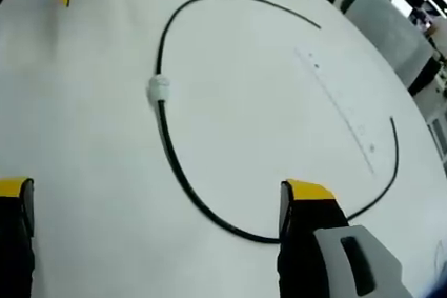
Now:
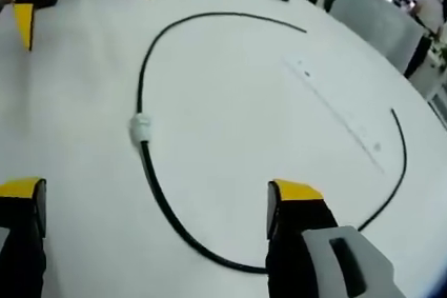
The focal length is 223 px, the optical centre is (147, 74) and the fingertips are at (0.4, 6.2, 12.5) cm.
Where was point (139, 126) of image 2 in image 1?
[158, 86]
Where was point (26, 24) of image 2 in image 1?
out of view
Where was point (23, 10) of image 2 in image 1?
out of view
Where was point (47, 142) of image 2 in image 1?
[66, 95]
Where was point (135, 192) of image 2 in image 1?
[148, 150]
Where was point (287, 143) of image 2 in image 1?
[292, 129]
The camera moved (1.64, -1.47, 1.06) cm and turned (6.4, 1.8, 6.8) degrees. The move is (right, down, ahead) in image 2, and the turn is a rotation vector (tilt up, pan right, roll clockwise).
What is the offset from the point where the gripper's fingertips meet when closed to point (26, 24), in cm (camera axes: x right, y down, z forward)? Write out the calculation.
In image 1: out of view, so can't triangulate
Depth ~ 21.2 cm
Right of the camera ~ -13.1 cm
Down from the camera ~ -5.4 cm
From the fingertips = (right, down, depth) - fingertips = (-13.1, -5.4, 21.2) - (0.4, 6.2, 12.5) = (-13.5, -11.6, 8.7) cm
If I closed now, would that point be between the fingertips? no
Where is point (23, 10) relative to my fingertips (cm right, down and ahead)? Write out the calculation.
In image 1: out of view, so can't triangulate
Depth ~ 21.1 cm
Right of the camera ~ -13.6 cm
Down from the camera ~ -7.1 cm
From the fingertips = (right, down, depth) - fingertips = (-13.6, -7.1, 21.1) - (0.4, 6.2, 12.5) = (-14.0, -13.3, 8.6) cm
If I closed now, would that point be between the fingertips? no
